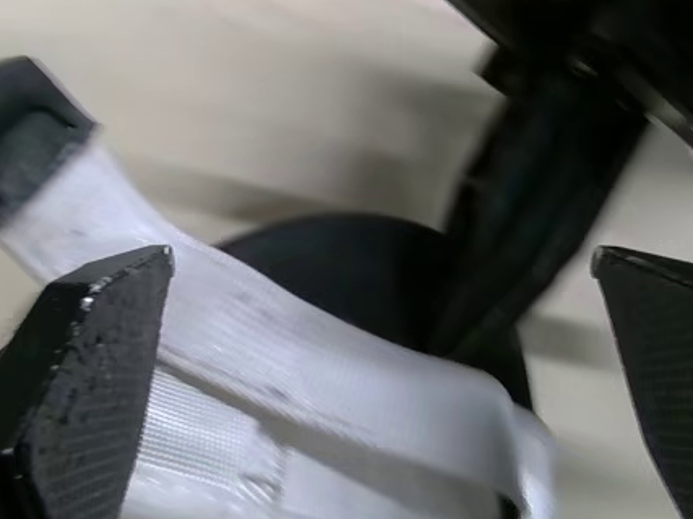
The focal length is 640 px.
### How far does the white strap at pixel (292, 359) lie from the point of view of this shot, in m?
0.123

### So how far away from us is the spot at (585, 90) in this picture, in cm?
14.0

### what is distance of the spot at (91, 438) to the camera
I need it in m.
0.070

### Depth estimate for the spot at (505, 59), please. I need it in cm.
15.9

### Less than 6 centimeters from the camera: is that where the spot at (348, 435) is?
No.

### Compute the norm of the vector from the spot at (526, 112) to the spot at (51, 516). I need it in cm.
12.0

